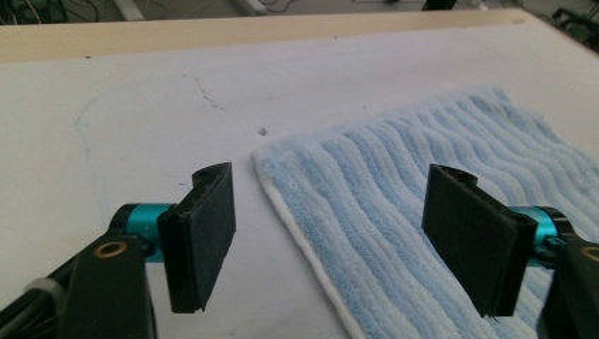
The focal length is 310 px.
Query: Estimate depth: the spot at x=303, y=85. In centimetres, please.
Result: It's roughly 23.0 centimetres from the lens.
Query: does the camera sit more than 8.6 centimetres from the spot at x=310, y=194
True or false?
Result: true
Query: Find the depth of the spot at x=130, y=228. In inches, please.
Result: 2.8 inches from the camera.
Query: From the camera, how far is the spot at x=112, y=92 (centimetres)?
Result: Roughly 18.2 centimetres.
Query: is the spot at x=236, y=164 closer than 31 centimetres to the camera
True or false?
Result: true
